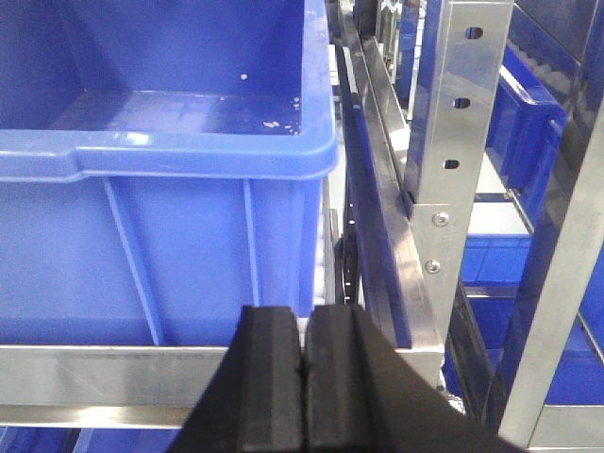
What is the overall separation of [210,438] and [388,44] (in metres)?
0.989

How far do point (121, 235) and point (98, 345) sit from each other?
9.7 cm

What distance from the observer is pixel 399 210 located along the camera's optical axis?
1.342 ft

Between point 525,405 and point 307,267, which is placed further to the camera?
point 525,405

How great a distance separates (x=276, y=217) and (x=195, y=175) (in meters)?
0.051

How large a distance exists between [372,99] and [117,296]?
1.546 feet

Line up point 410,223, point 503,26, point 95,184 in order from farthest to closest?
point 410,223 > point 503,26 > point 95,184

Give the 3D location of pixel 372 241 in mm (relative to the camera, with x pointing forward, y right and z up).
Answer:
(431, 65, -29)

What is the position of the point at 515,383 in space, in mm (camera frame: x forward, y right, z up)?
(415, 188, -153)

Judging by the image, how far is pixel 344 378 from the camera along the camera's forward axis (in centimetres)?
8.7

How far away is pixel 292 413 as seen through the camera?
78 millimetres

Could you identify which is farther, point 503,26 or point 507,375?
point 507,375

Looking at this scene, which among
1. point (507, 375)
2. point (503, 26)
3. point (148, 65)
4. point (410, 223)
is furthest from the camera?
point (148, 65)

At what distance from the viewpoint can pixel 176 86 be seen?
25.86 inches

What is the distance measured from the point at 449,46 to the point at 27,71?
454mm

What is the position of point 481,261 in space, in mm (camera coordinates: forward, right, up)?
(1184, 452, -131)

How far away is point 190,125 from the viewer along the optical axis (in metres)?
0.584

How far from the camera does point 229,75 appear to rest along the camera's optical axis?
64.7 cm

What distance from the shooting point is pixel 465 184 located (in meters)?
0.381

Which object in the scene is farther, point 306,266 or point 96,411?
point 96,411

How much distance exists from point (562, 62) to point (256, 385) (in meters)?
0.354

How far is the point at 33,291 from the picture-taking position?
28.1 centimetres

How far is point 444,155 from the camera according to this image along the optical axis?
1.211 feet
